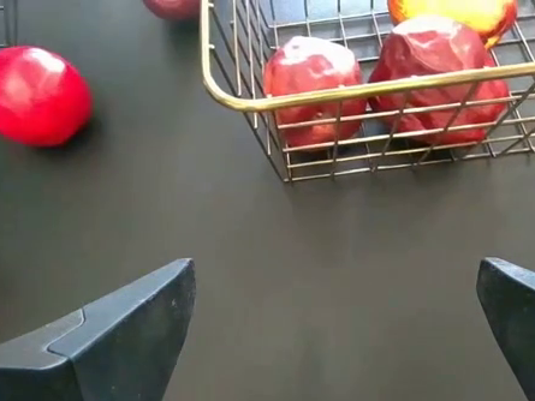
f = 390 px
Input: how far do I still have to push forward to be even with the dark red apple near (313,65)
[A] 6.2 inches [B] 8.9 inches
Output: [A] 6.2 inches
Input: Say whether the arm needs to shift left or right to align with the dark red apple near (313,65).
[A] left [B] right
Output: [A] left
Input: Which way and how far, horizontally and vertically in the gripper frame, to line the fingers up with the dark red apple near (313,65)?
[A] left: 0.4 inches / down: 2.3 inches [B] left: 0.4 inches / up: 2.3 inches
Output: [B] left: 0.4 inches / up: 2.3 inches
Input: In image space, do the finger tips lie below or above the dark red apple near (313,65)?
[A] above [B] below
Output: [B] below
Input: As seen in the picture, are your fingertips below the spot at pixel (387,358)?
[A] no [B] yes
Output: [A] no
